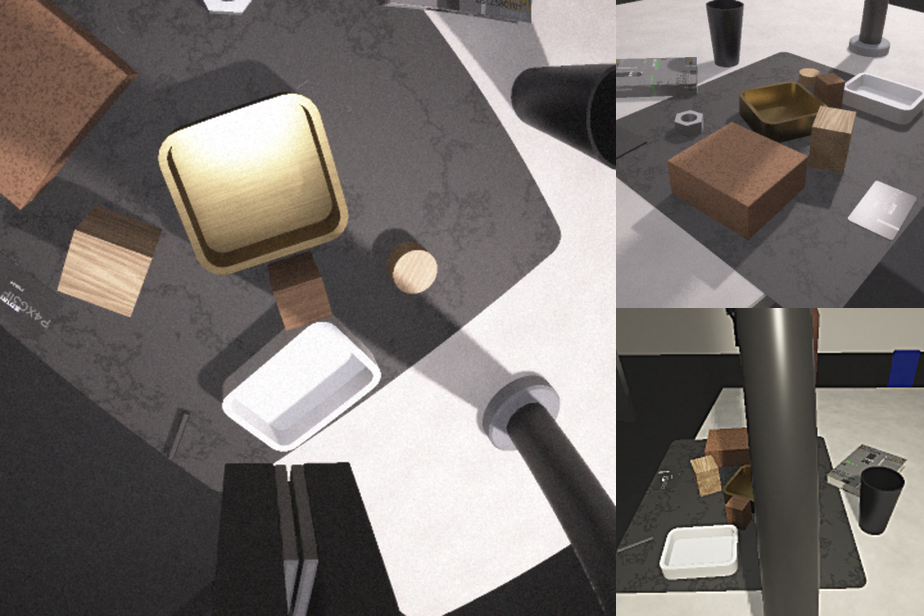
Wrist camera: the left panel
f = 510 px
(1) tool tip to the box located at (x=22, y=94), distance please
[A] 20.2 in
[B] 7.2 in
[C] 4.3 in
[D] 12.1 in
Solution: D
(2) tool tip to the cylinder located at (x=410, y=267), distance please
[A] 20.9 in
[B] 8.0 in
[C] 13.0 in
[D] 33.7 in
Solution: C
(3) tool tip to the cup located at (x=612, y=110), distance please
[A] 23.6 in
[B] 60.9 in
[C] 37.9 in
[D] 14.7 in
Solution: D
(4) tool tip to the block located at (x=299, y=290), distance please
[A] 6.8 in
[B] 10.7 in
Solution: B
